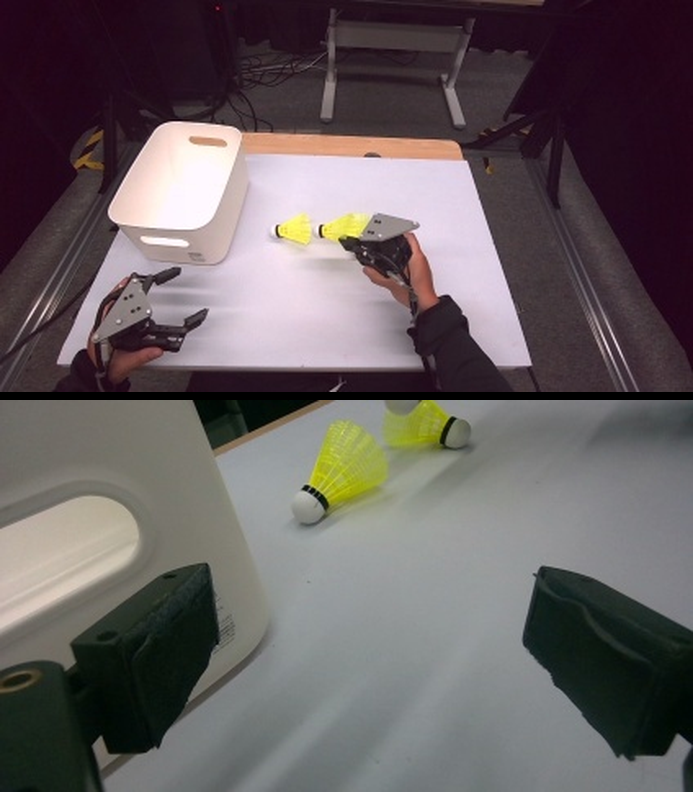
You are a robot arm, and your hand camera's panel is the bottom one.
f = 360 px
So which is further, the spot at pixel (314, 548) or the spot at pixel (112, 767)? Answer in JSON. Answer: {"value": "spot at pixel (314, 548)"}
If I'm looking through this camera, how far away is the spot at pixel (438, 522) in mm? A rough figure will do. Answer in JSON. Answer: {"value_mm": 265}
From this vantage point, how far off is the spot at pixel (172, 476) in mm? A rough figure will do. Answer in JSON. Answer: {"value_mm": 135}
